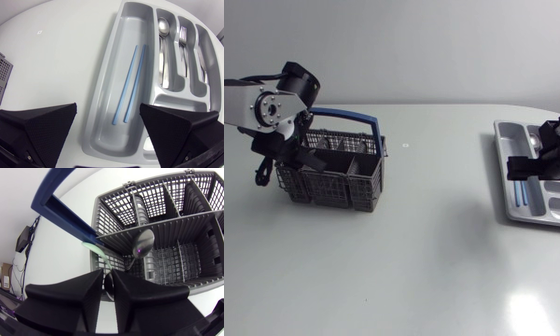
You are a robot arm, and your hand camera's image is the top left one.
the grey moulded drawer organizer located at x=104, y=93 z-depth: 176 millimetres
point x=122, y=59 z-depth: 220 millimetres
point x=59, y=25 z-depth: 267 millimetres
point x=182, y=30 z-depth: 231 millimetres
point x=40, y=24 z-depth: 280 millimetres
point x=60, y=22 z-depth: 274 millimetres
